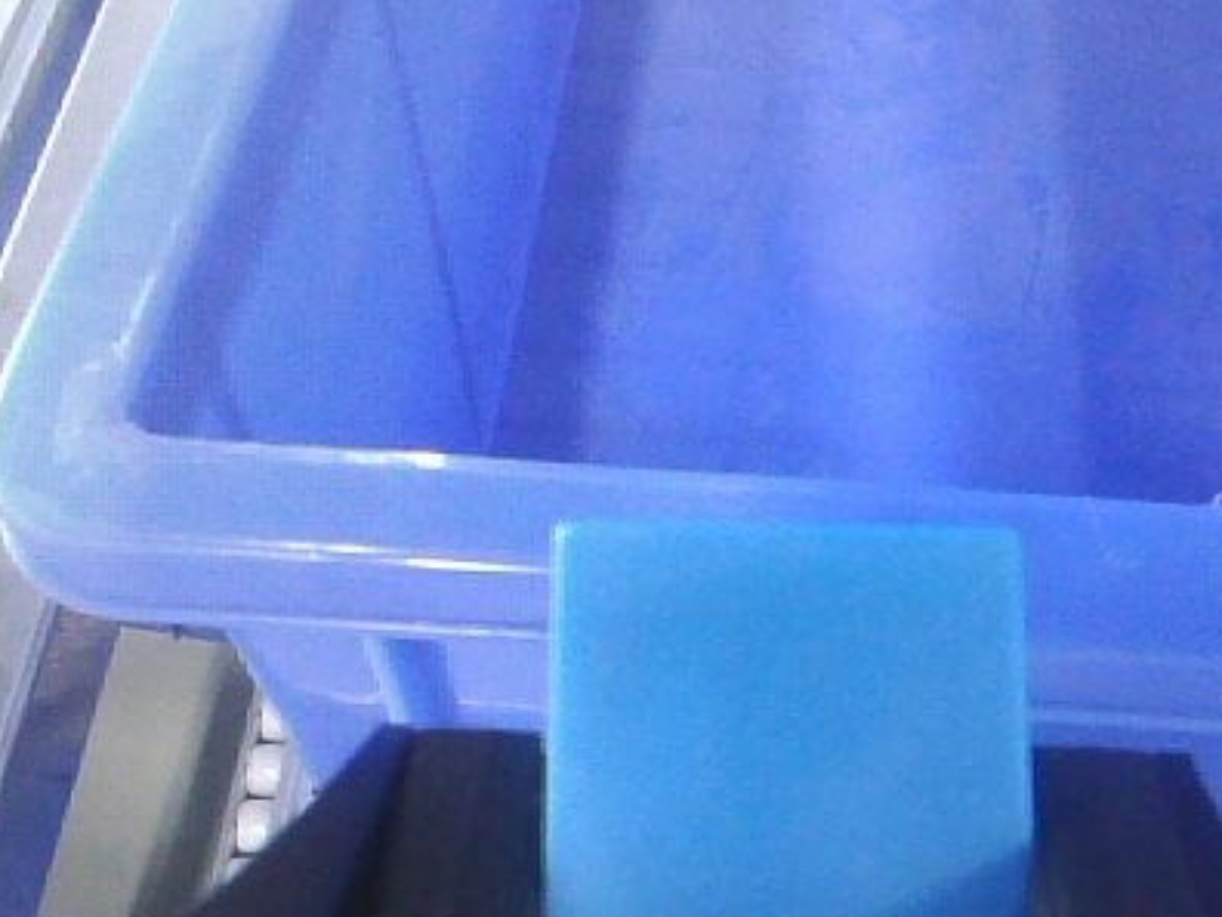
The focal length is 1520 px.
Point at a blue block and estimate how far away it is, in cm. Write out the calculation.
Location: (791, 825)
Edges: (550, 770), (1029, 770)
Size in the image = 1029 - 550 = 479 px
Real size ≈ 3.3 cm
Depth = focal length * real size / size in the image = 1520 * 3.3 / 479 = 10.5 cm
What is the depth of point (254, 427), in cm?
22.3
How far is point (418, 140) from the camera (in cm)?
30.4
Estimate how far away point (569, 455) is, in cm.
39.0
